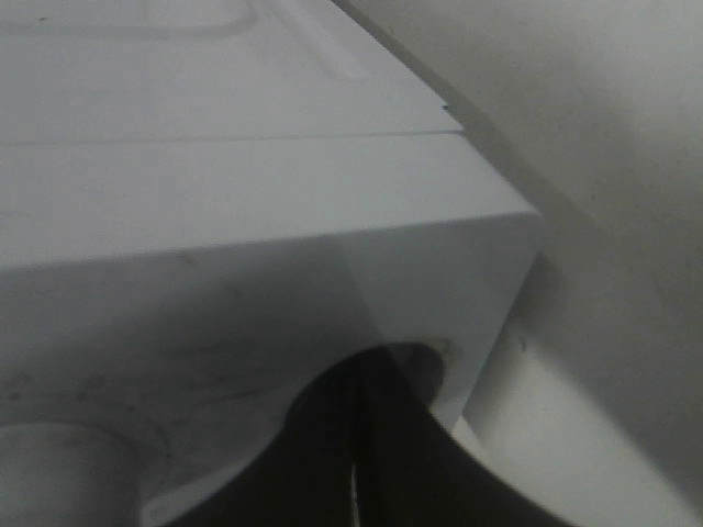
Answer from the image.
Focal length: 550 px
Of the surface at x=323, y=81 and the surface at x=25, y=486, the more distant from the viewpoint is the surface at x=323, y=81.
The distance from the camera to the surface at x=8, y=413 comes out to 76mm.
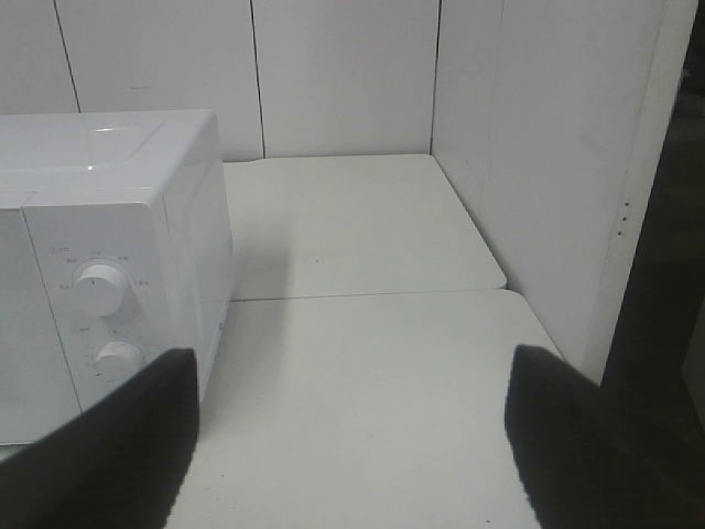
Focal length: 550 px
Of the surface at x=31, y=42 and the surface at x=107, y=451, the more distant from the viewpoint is the surface at x=31, y=42.
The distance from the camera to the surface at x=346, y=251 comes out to 857mm.
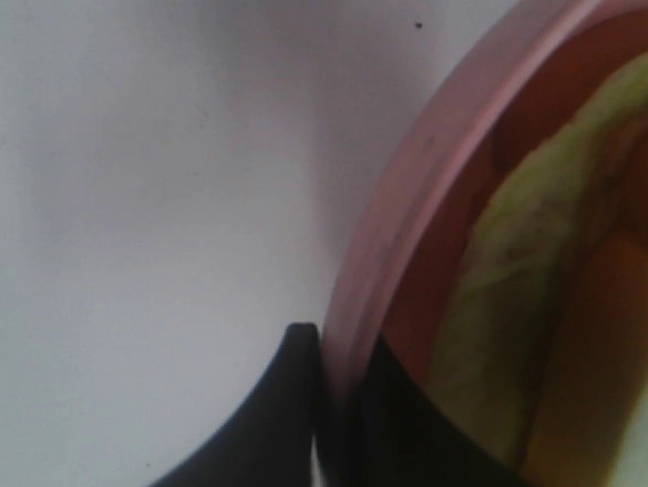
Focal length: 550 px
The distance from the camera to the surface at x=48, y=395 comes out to 203mm.
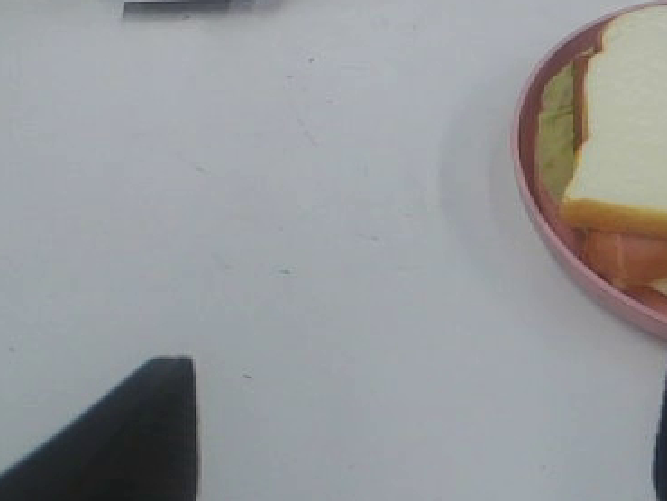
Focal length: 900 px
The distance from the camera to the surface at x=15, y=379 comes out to 411mm.
